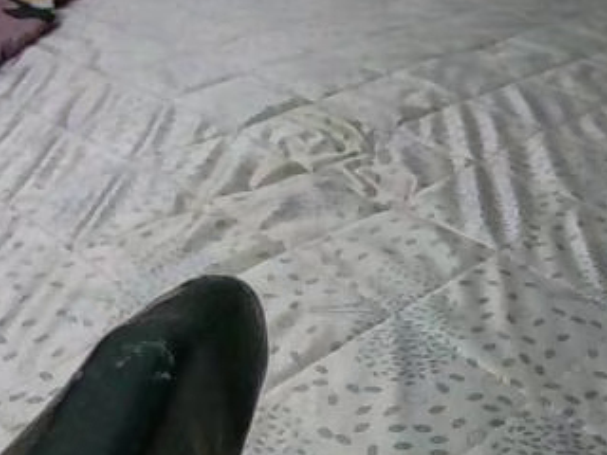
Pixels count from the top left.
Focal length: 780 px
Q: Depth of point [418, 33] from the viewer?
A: 88.3 centimetres
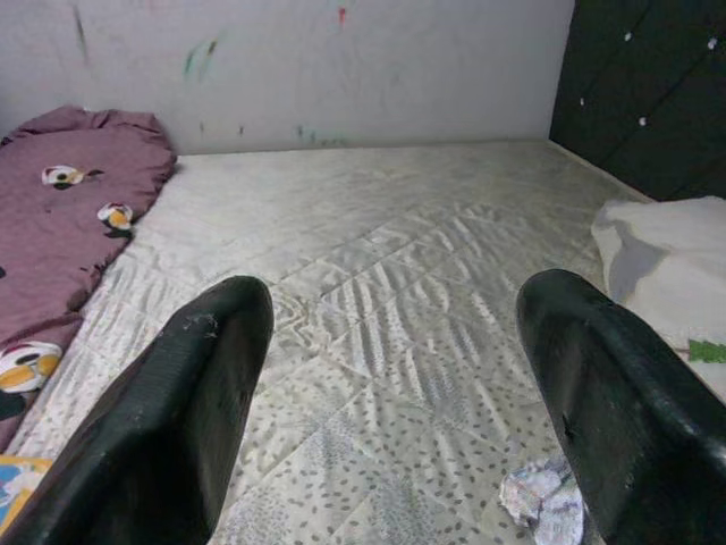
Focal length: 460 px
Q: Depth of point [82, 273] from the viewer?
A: 81.2 centimetres
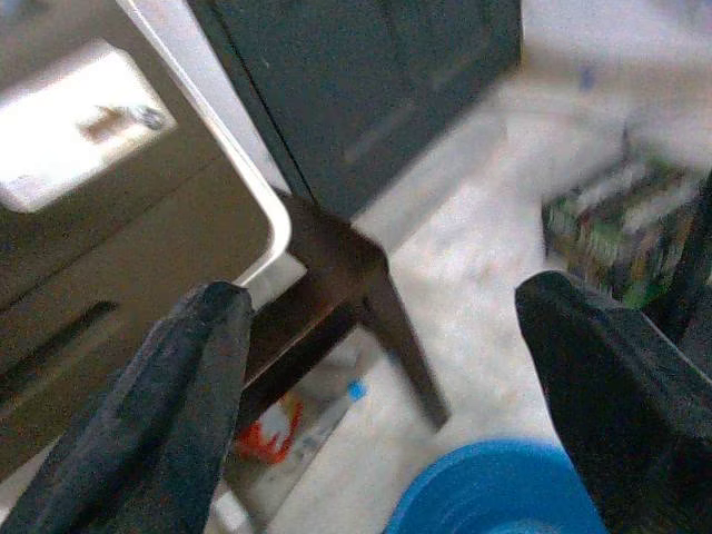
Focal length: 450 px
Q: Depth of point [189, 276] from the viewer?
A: 32.5 centimetres
